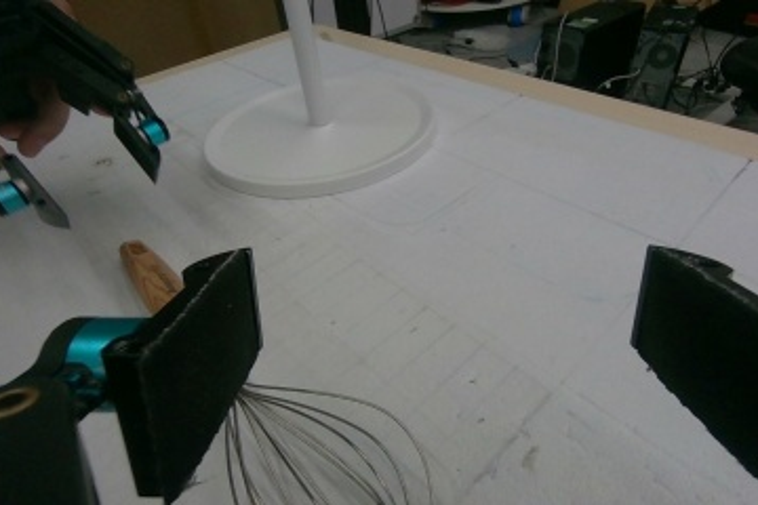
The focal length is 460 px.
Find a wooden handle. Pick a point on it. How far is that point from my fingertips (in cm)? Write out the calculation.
Where the fingertips would meet: at (433, 278), depth ≈ 11.2 cm
Wooden handle: at (156, 283), depth ≈ 25.0 cm
Ahead = object depth - fingertip depth = 25.0 - 11.2 = 13.8 cm
Right of the fingertips ≈ -14.1 cm
Down from the fingertips ≈ 1.1 cm
Distance = √(ahead² + right² + down²) = √(13.8² + (-14.1)² + 1.1²) = 19.8 cm
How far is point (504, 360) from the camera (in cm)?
21.9
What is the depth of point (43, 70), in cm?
25.4
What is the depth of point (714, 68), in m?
1.70
